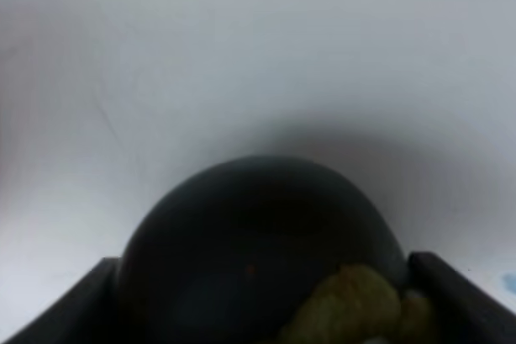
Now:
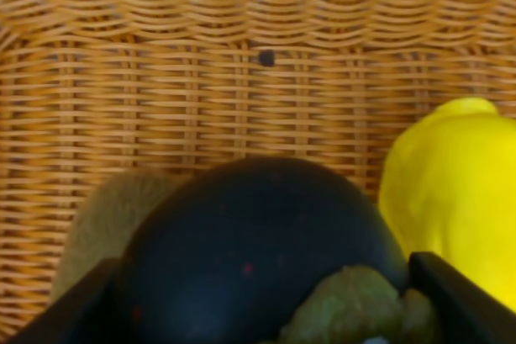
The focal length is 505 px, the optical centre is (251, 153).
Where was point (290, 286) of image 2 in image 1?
moved
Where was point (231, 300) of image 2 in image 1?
moved
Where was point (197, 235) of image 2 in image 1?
moved
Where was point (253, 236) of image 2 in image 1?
moved
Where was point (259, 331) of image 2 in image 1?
moved
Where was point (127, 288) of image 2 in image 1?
on the gripper
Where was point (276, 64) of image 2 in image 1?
out of view
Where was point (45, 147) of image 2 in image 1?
out of view
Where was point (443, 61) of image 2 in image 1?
out of view
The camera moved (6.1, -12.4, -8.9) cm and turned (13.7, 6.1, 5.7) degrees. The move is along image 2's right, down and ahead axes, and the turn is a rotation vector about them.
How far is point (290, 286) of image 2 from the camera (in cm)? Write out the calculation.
Same point in image 1: it moved, so can't triangulate
Depth: about 8.6 cm
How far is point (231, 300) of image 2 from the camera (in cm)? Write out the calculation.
Same point in image 1: it moved, so can't triangulate
Depth: about 8.4 cm
